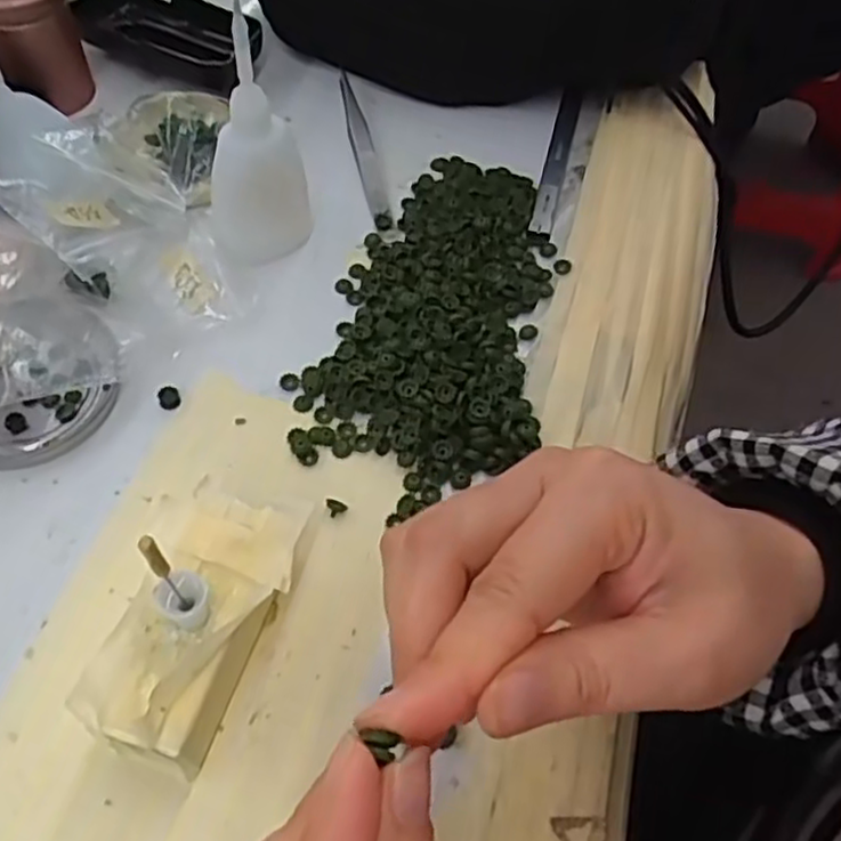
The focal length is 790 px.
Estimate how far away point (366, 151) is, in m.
0.41
